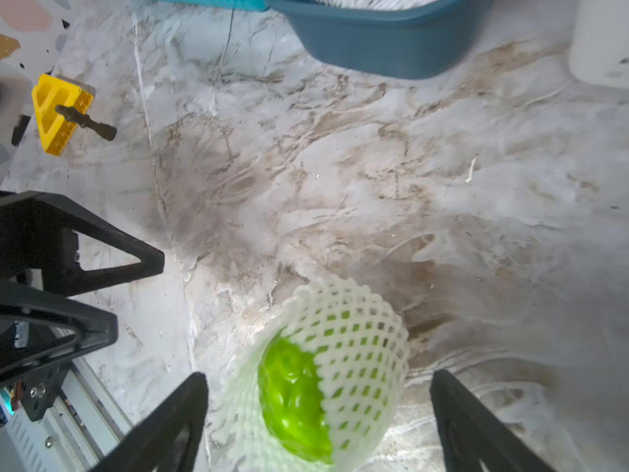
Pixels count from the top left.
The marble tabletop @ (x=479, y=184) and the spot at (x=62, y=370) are 43 cm apart.
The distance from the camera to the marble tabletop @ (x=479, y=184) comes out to 17 cm.
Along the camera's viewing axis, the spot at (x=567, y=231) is 15 cm out.
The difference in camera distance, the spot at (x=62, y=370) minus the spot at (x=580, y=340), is 15 cm.
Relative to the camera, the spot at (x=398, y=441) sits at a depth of 16 cm.
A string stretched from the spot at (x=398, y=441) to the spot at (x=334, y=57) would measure 26 cm.
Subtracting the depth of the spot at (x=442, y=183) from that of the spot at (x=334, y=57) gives 3 cm.
